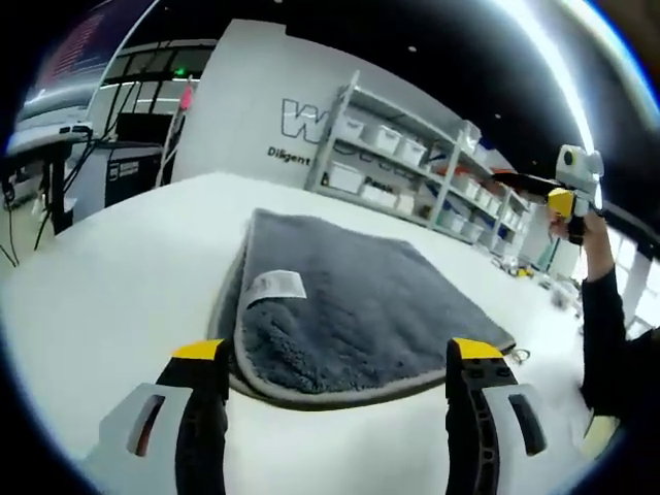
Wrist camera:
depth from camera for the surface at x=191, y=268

0.2 metres

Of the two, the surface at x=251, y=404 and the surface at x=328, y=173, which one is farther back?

The surface at x=328, y=173

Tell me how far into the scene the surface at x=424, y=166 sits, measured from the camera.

2.5 metres

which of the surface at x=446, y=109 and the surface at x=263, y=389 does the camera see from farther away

The surface at x=446, y=109

